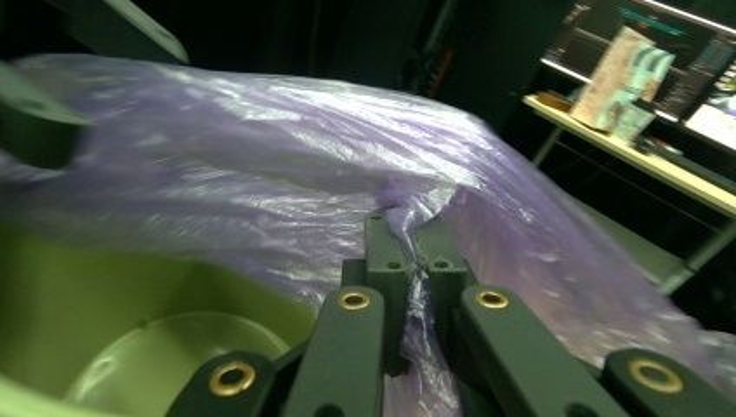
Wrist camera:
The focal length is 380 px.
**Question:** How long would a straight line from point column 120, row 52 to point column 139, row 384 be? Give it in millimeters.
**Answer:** The distance is about 231 mm.

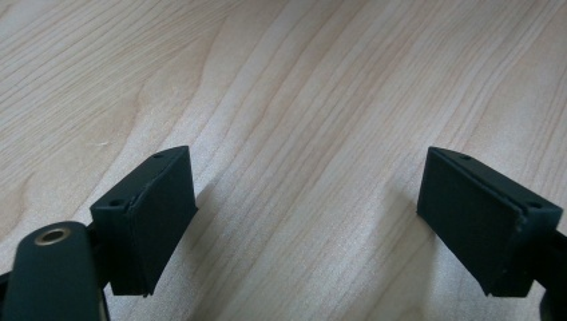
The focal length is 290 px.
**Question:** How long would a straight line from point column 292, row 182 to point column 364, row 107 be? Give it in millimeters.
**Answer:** The distance is about 45 mm.

